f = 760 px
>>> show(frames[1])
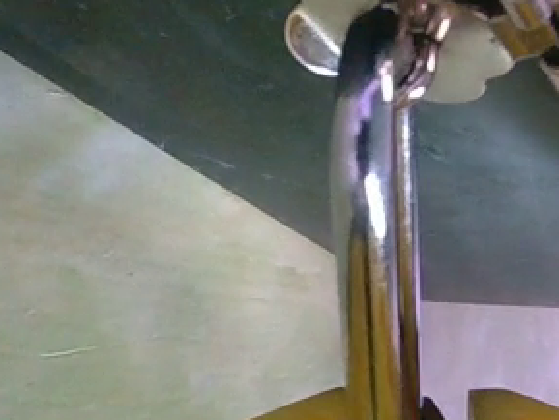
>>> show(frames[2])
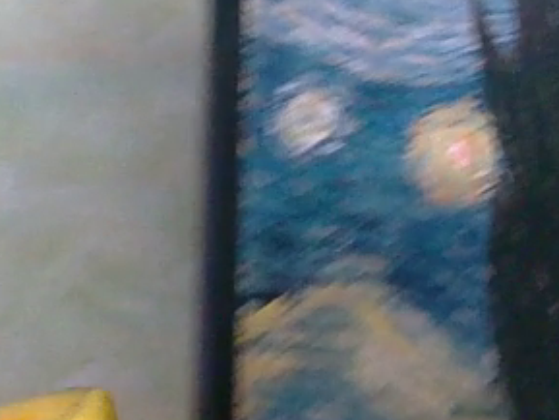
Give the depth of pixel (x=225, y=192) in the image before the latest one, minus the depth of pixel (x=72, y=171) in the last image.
-0.052 m.
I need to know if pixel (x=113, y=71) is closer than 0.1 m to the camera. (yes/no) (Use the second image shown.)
No.
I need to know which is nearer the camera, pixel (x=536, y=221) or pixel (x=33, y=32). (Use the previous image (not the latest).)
Pixel (x=33, y=32).
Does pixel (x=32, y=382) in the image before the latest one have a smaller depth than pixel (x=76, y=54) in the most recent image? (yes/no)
Yes.
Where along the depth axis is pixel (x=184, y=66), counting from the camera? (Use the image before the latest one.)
0.095 m.
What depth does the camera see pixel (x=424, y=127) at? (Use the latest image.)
0.108 m.
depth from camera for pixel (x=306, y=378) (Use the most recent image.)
0.099 m.
